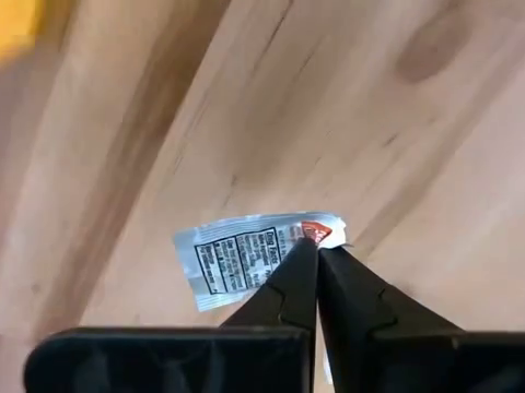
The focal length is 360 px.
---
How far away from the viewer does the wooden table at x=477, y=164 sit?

132 mm

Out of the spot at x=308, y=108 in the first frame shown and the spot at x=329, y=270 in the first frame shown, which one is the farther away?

The spot at x=308, y=108 in the first frame shown

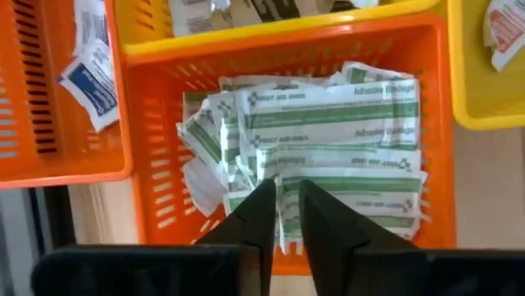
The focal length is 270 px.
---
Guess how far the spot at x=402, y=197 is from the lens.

128 mm

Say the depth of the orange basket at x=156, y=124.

151 mm

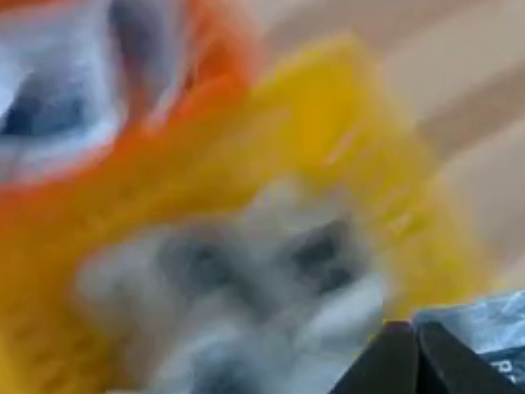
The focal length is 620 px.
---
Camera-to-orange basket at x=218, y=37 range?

173 mm

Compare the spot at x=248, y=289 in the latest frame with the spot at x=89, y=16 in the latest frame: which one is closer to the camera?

The spot at x=248, y=289 in the latest frame

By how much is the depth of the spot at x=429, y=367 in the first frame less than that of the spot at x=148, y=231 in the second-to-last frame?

105 mm

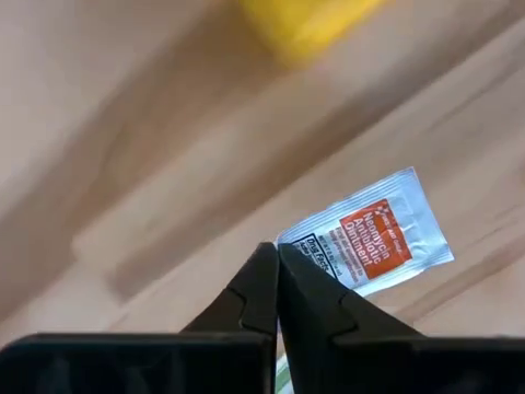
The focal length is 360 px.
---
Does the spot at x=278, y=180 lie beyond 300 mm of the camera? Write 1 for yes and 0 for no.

0

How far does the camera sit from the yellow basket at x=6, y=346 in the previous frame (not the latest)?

163 mm

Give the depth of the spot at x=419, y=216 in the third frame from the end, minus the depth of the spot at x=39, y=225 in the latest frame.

-50 mm

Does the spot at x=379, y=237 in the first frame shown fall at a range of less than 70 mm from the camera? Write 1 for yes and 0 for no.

0

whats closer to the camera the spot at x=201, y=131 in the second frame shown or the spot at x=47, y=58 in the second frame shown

The spot at x=201, y=131 in the second frame shown

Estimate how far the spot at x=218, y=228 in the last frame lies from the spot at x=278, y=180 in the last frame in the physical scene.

39 mm

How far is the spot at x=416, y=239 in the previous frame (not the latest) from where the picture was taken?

169 mm

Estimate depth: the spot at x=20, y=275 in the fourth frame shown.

181 mm

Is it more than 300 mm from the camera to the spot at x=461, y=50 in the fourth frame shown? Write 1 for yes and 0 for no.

0

